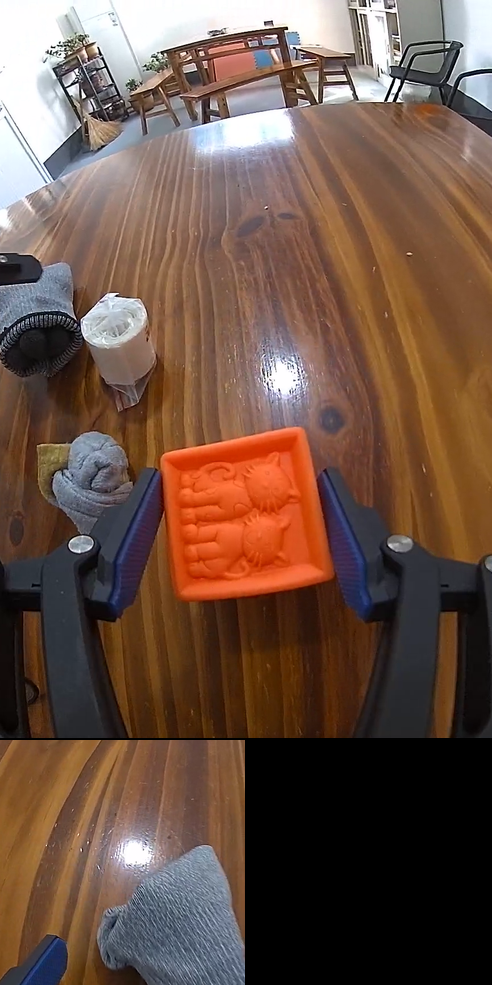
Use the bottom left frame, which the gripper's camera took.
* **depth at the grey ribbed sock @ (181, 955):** 10 cm.
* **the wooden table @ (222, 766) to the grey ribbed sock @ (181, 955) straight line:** 18 cm.
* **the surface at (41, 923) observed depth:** 16 cm.
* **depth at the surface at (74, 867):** 17 cm.
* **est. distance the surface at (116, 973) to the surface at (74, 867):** 7 cm.
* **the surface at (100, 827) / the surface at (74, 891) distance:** 5 cm.
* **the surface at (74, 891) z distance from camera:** 16 cm.
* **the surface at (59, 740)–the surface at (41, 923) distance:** 15 cm.
